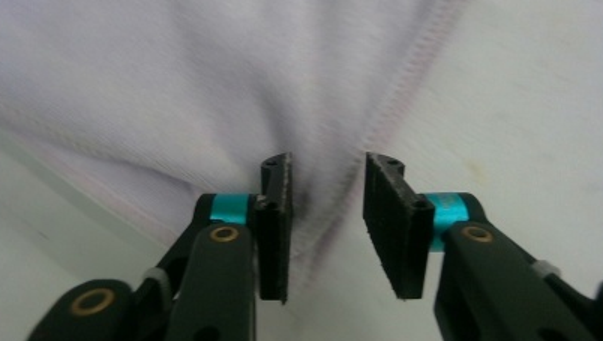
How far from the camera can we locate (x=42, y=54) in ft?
0.405

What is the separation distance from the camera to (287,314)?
117mm

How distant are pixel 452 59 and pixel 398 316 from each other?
12.3 cm

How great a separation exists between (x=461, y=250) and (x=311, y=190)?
0.230 feet

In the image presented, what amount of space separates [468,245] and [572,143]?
13.4 cm

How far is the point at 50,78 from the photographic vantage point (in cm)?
12.1

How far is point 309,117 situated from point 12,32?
12.3cm

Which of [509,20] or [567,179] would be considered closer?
[567,179]

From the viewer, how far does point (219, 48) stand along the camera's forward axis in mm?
136

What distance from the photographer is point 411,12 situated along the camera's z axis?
16.8 cm

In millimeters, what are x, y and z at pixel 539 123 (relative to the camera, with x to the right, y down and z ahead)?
(113, -22, 157)

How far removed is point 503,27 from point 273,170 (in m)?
0.159

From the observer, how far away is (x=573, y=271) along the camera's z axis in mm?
136

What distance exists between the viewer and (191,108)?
0.125m

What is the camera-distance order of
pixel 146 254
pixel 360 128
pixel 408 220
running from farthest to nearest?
pixel 360 128
pixel 146 254
pixel 408 220

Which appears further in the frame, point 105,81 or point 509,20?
point 509,20

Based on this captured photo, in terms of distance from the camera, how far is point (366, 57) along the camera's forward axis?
0.505ft

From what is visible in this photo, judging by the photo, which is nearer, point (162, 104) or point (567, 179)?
point (162, 104)

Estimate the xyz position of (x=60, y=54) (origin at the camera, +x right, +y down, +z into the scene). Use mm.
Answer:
(-95, -46, 125)

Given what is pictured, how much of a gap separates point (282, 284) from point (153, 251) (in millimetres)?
64

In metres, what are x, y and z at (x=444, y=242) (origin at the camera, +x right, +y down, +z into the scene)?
(0.032, 0.016, 0.073)

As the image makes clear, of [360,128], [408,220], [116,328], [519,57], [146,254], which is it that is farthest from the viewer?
[519,57]

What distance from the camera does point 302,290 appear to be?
120 millimetres
